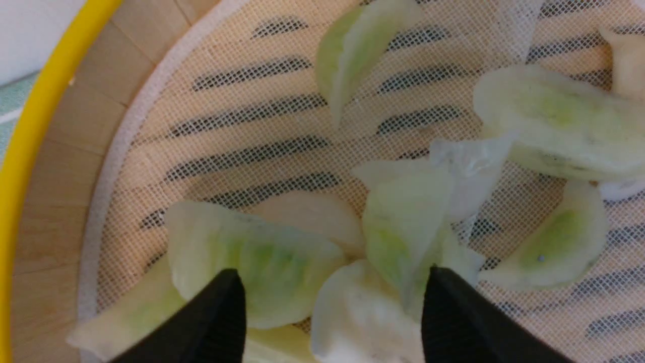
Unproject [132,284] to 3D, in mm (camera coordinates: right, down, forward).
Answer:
(-61, 31, 145)

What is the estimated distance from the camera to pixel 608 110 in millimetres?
132

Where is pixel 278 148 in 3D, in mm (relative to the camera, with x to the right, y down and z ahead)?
(-15, -13, 150)

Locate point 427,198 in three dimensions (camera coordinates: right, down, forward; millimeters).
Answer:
(28, 3, 126)

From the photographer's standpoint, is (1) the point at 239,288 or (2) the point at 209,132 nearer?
(1) the point at 239,288

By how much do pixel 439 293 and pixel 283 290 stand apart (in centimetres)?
4.2

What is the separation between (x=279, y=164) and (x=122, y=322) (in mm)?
67

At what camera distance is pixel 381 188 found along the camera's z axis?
131mm

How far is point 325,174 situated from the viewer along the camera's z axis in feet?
0.481

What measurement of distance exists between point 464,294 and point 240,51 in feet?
0.341

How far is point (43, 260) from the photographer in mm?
127

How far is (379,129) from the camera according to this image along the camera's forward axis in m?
0.149

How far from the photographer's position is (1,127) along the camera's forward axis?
161 millimetres

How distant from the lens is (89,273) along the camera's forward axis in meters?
0.145

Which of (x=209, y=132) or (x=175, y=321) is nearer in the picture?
(x=175, y=321)

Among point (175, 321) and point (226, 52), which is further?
point (226, 52)

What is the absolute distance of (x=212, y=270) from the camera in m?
0.122

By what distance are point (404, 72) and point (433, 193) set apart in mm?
46

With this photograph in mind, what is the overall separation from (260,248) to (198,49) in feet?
0.235

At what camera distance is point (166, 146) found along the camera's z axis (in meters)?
0.149

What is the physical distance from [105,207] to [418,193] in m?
0.098
